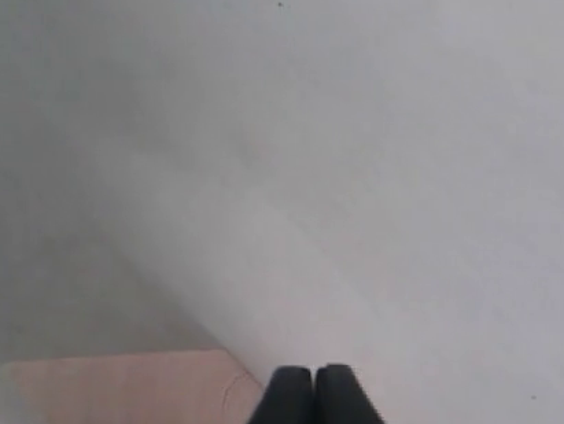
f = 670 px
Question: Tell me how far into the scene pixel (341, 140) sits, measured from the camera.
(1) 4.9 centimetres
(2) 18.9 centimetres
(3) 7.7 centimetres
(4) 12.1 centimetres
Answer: (2) 18.9 centimetres

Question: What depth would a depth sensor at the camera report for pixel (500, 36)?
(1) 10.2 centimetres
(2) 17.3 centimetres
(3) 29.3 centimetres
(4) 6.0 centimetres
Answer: (2) 17.3 centimetres

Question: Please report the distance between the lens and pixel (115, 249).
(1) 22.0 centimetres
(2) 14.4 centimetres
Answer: (1) 22.0 centimetres

